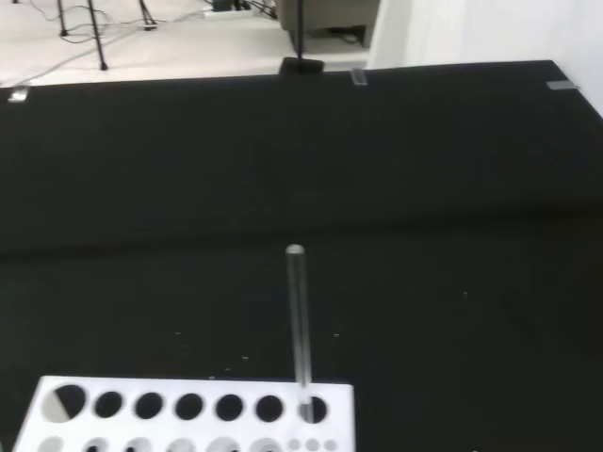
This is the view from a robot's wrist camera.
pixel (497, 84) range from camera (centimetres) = 91.3
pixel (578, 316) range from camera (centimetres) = 59.4
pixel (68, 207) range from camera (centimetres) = 67.9
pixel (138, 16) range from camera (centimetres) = 278.2
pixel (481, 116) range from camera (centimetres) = 84.7
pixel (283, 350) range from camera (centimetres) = 55.2
